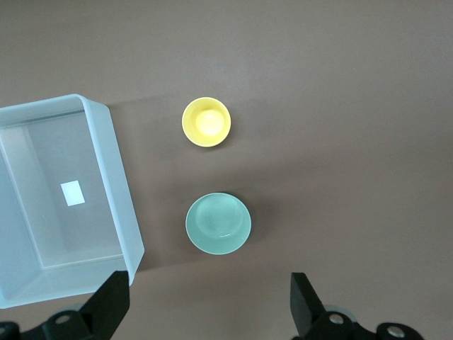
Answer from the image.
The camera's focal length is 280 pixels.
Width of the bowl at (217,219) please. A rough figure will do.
Roughly 12cm.
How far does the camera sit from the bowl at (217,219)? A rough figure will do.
It's about 55cm away.
